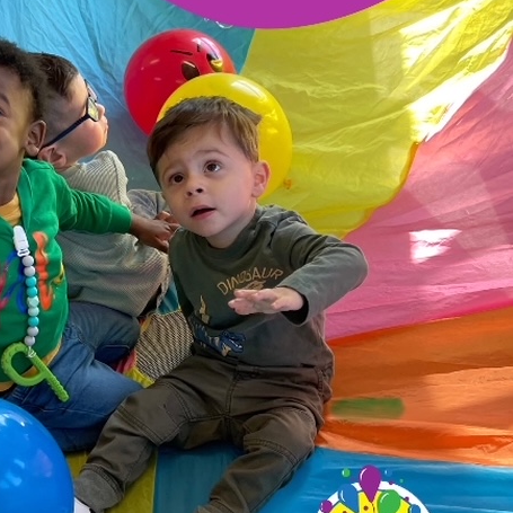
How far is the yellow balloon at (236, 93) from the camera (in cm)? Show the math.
Edges: (174, 90), (289, 169)
Actual span ~ 29.2 cm
Span in the image = sqrt((289 - 174)**2 + (169 - 90)**2) = 140 px
Focal length ~ 830 px
Depth = focal length * actual span / span in the image = 830 * 29.2 / 140 = 173.1 cm
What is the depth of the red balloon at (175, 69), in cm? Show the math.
Edges: (128, 112), (221, 44)
Actual span ~ 27.6 cm
Span in the image = sqrt((221 - 128)**2 + (112 - 44)**2) = 115 px
Depth = focal length * actual span / span in the image = 830 * 27.6 / 115 = 199.2 cm
